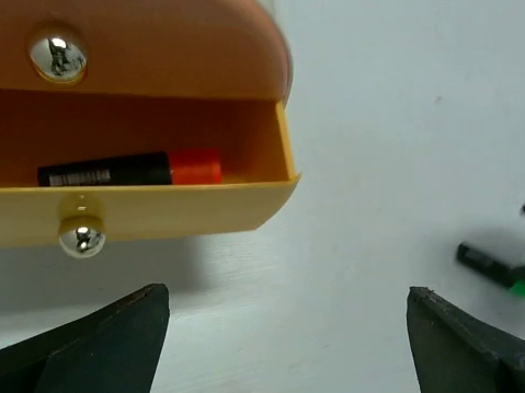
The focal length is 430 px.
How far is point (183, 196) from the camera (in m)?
0.214
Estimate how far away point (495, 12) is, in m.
0.627
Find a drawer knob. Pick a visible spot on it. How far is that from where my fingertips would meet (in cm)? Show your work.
Where the fingertips would meet: at (285, 295), depth ≈ 14.9 cm
Drawer knob: at (81, 234), depth ≈ 21.3 cm
Ahead = object depth - fingertip depth = 21.3 - 14.9 = 6.4 cm
Right of the fingertips ≈ -10.4 cm
Down from the fingertips ≈ -2.3 cm
Straight-line distance = √(ahead² + right² + down²) = √(6.4² + (-10.4)² + (-2.3)²) = 12.4 cm
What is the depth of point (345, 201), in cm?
44.5
